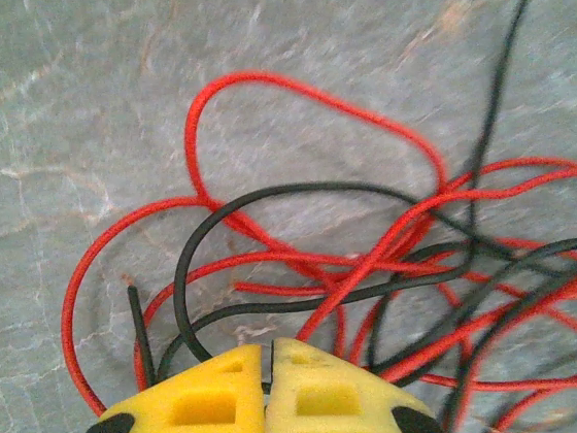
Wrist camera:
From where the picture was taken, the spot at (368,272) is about 15 centimetres away.
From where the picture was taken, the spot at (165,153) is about 14 centimetres away.
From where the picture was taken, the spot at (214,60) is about 15 centimetres away.
